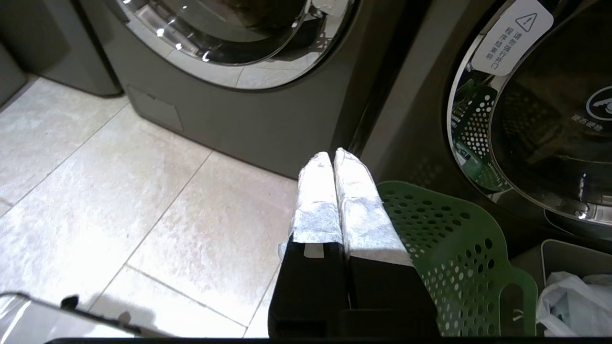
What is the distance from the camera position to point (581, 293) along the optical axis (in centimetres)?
49.4

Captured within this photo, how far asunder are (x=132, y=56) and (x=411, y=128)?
0.668 m

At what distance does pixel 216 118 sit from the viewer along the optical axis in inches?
31.69

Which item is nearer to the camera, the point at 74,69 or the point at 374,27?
the point at 374,27

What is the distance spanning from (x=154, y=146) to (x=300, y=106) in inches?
20.58

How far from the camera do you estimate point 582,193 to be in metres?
0.524

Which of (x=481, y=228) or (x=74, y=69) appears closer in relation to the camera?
(x=481, y=228)

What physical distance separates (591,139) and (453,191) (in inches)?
9.48

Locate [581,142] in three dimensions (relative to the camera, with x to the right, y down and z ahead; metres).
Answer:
(0.412, -0.046, 0.460)

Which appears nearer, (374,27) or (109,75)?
(374,27)

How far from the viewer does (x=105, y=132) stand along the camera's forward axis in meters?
0.937

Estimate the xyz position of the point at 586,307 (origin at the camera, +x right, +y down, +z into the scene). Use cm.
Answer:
(46.2, 22.2, 50.7)

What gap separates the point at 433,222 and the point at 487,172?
164mm

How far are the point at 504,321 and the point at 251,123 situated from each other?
658mm

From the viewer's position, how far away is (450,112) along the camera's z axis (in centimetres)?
50.5

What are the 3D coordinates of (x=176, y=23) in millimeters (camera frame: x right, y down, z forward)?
(-262, -301, 621)

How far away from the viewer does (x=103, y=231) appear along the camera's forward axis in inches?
30.89

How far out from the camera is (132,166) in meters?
0.892

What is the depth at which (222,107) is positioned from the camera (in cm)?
76.4

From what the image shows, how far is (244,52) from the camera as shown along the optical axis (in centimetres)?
61.7

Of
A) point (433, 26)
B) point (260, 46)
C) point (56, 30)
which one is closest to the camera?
point (433, 26)

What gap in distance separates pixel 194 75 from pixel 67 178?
19.47 inches

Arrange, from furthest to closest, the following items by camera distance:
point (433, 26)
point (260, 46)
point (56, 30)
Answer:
point (56, 30), point (260, 46), point (433, 26)
